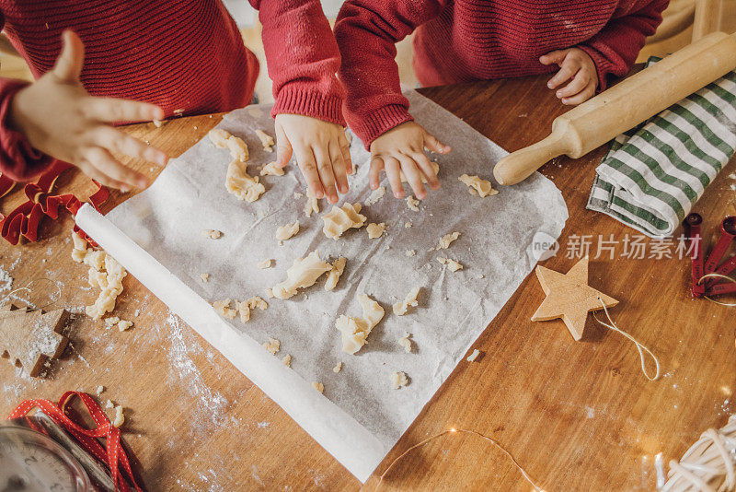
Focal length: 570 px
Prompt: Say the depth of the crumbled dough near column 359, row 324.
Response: Roughly 59.1 cm from the viewpoint.

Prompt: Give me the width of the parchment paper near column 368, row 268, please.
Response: It's about 33.9 cm across.

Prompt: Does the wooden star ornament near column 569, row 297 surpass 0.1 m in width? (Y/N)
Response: N.

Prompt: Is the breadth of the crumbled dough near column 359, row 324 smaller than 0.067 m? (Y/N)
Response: Y.

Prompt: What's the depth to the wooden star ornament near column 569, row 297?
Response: About 58.4 cm from the camera.

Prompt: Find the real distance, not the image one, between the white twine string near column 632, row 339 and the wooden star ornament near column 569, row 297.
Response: About 7.5 cm, straight-line.

